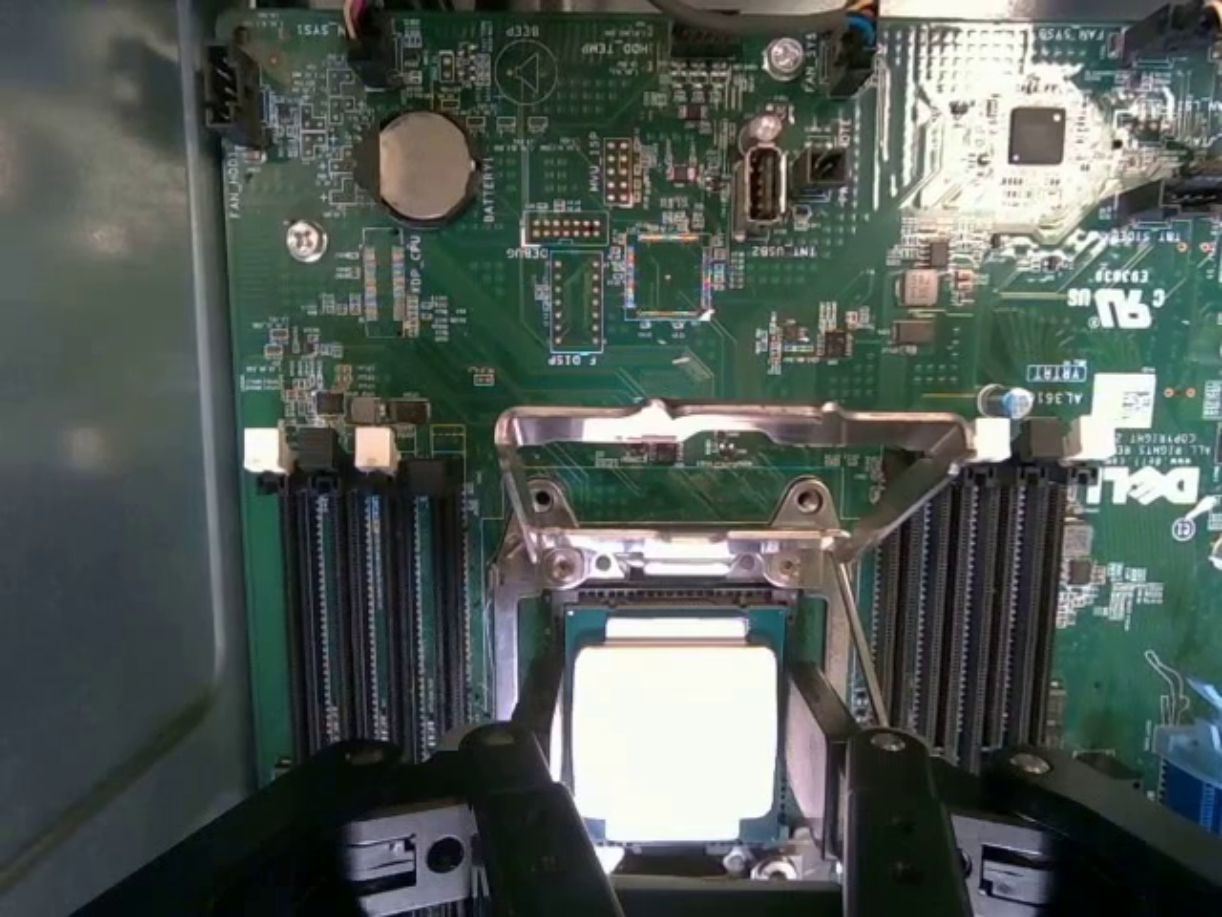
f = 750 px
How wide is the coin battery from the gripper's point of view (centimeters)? 1.8 cm
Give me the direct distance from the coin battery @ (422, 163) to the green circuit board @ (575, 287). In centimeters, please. 3.7 cm
